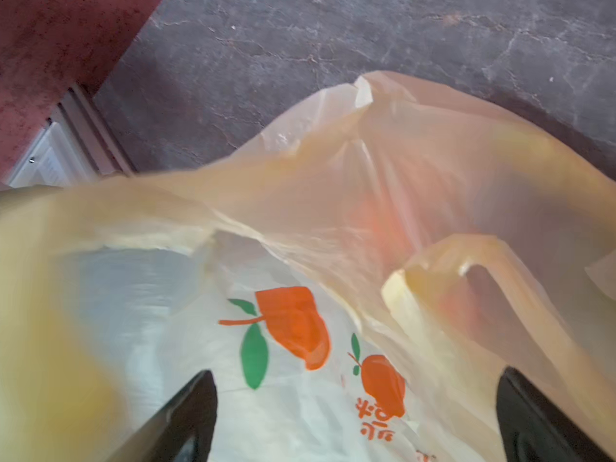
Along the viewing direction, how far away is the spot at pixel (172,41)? about 469 mm
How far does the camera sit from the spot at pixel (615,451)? about 177 mm
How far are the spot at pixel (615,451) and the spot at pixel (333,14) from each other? about 417 mm
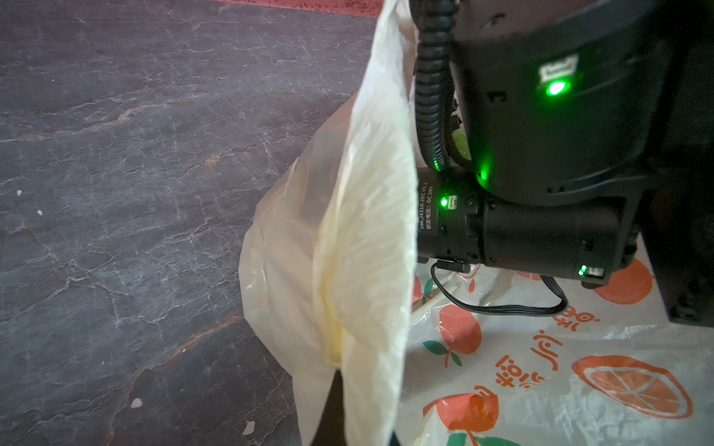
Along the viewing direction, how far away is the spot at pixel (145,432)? about 170 mm
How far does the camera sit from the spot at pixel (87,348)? about 185 mm
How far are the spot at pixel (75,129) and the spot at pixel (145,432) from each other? about 289 mm
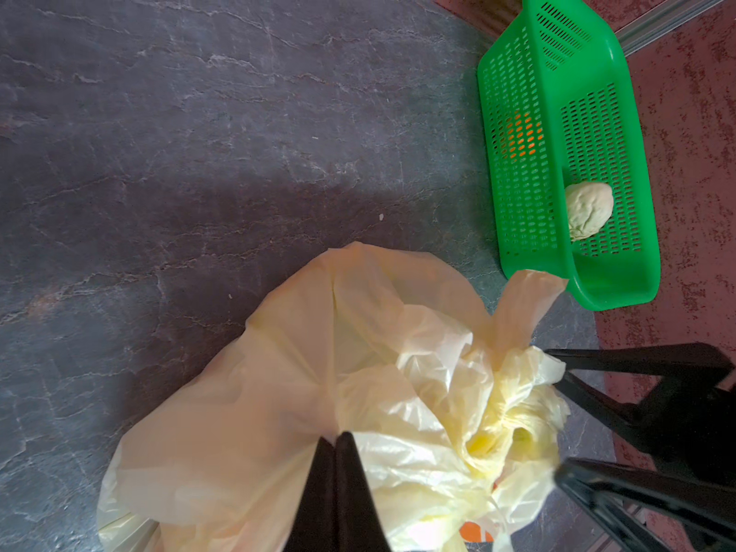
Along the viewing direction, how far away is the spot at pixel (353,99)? about 324 mm
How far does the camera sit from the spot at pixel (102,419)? about 177 mm
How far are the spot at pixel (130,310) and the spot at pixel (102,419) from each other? about 64 mm
